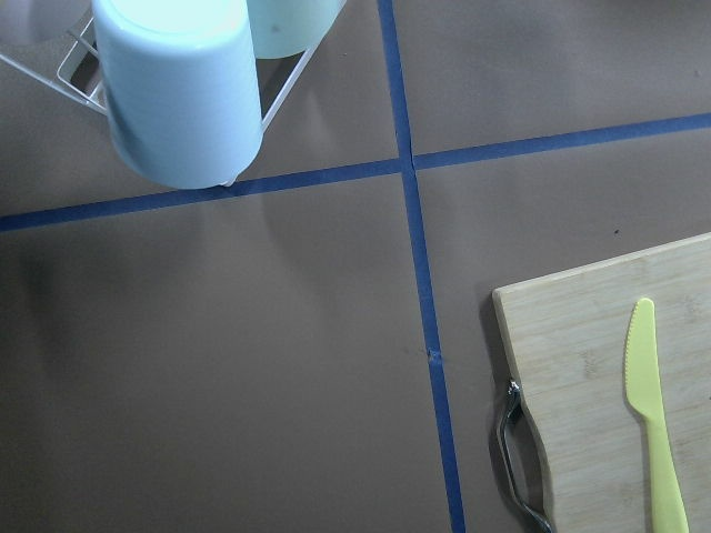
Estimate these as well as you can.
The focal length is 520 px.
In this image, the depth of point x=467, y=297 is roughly 354 mm.
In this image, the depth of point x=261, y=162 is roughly 348 mm.
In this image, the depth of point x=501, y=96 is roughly 349 mm.
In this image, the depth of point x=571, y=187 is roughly 352 mm.
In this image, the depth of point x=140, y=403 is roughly 351 mm.
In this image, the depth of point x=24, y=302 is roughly 347 mm.
